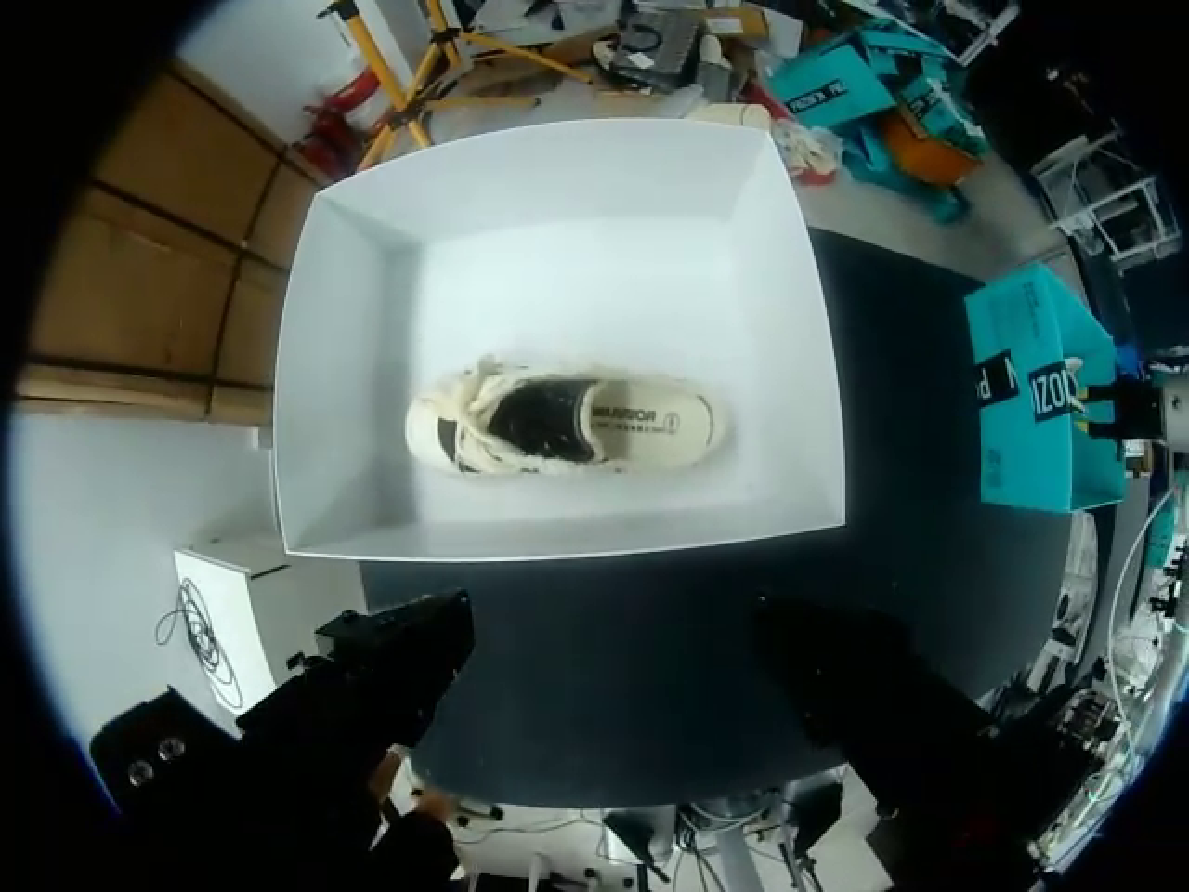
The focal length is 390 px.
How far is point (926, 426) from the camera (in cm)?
34.3
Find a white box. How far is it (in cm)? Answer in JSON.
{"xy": [641, 246], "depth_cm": 33.9}
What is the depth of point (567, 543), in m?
0.236
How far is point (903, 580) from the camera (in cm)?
34.3
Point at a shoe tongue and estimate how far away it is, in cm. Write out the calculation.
Position in the image: (543, 417)
Edge pixels: (544, 380), (544, 458)
Size in pixels = 458 − 380 = 78 px
Real size ≈ 5.6 cm
Distance from the camera = focal length × real size ÷ size in pixels = 390 × 5.6 ÷ 78 = 28.0 cm
